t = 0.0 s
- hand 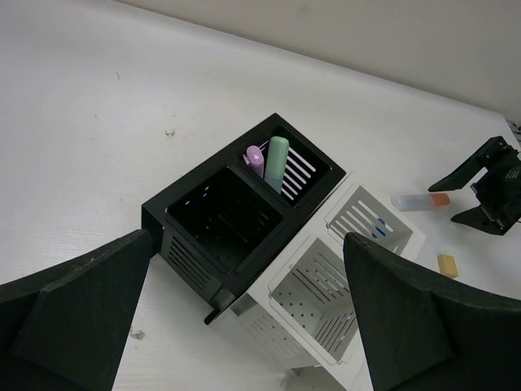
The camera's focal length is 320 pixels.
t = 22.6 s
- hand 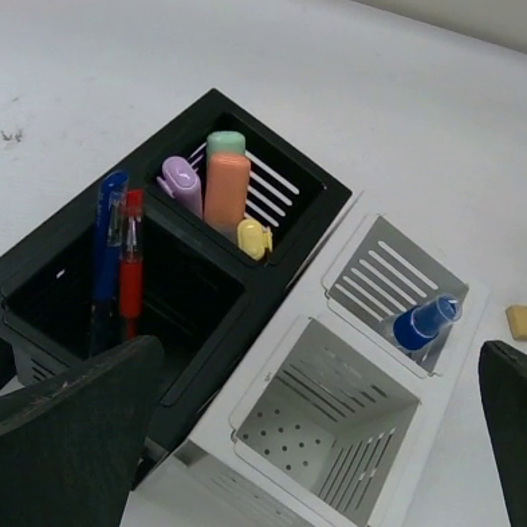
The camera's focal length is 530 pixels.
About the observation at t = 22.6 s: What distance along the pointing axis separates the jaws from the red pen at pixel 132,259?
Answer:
8.9cm.
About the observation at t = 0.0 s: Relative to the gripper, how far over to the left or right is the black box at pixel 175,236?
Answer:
Left by 6.1cm.
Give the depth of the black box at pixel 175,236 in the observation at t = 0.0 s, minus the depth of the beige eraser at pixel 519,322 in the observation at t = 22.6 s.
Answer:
-25.2cm.
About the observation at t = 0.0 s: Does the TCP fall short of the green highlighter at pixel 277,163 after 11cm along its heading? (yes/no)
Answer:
Yes.
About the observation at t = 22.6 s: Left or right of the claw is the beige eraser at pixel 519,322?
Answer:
Right.
